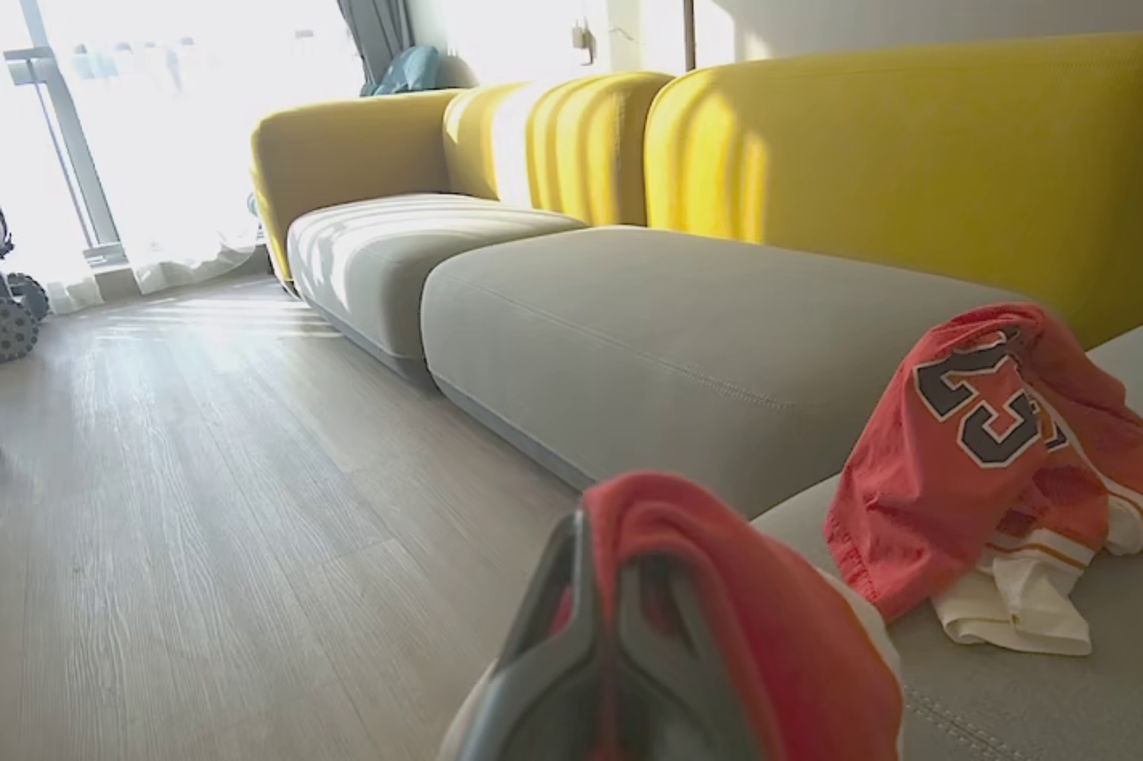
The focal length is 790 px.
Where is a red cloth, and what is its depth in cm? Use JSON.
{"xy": [1000, 455], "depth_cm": 46.2}
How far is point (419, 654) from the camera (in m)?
1.049
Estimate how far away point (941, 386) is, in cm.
49.1
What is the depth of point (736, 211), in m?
1.649
